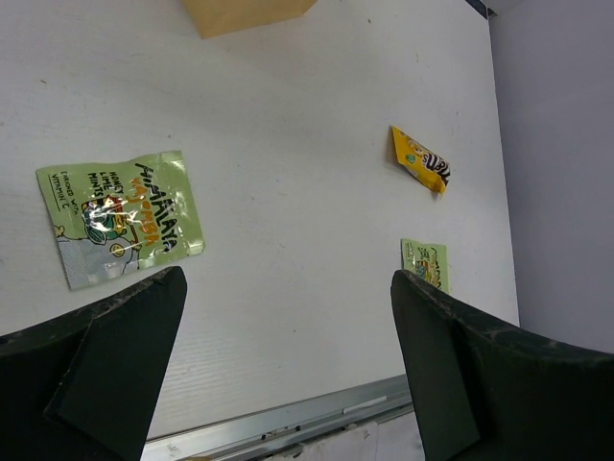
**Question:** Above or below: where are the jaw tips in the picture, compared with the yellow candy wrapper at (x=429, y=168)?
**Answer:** In the picture, the jaw tips are below the yellow candy wrapper at (x=429, y=168).

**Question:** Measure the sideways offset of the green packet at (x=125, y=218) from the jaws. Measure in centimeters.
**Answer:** Should be 13.0 centimeters left.

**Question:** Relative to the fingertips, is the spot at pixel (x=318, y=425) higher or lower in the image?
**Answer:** In the image, the spot at pixel (x=318, y=425) appears lower than the fingertips.

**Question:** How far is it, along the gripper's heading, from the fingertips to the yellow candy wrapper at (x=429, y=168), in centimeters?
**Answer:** That'd be 32.6 centimeters.

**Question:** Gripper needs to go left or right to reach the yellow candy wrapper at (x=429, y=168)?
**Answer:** Right, no doubt.

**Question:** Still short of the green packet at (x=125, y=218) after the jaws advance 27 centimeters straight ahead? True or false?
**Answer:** false

